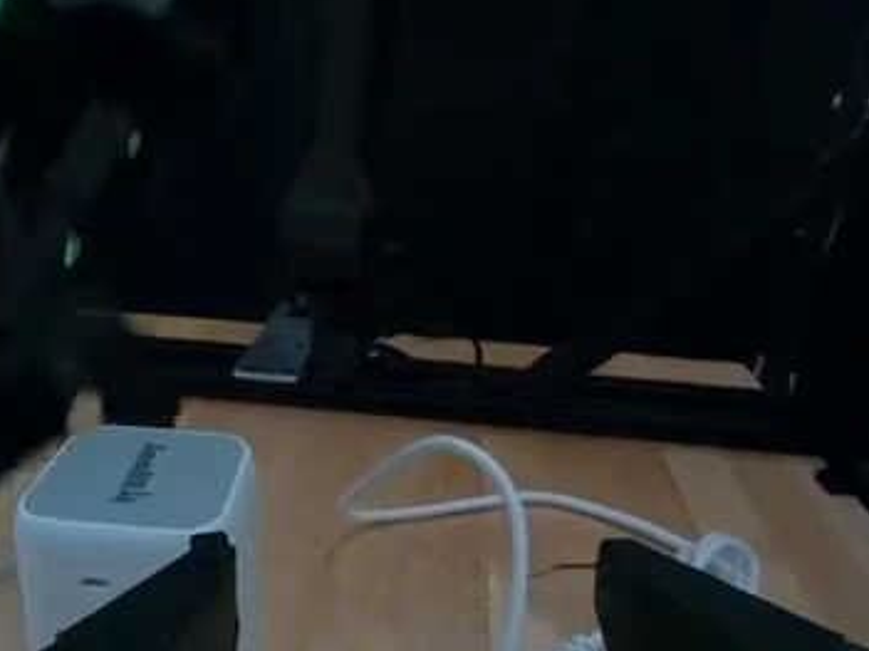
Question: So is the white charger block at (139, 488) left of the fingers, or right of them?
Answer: left

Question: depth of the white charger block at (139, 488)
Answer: 22.5 cm

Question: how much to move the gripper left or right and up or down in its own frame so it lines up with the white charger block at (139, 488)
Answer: 6.7 cm left / 3.6 cm down

